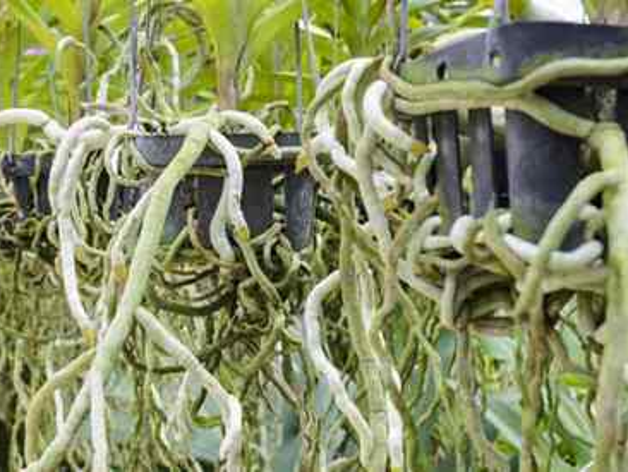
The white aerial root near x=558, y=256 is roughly 0.4 inches across.
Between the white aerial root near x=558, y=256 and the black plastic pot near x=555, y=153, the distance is 2.5 inches.
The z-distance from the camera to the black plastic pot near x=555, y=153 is 35.5 inches.
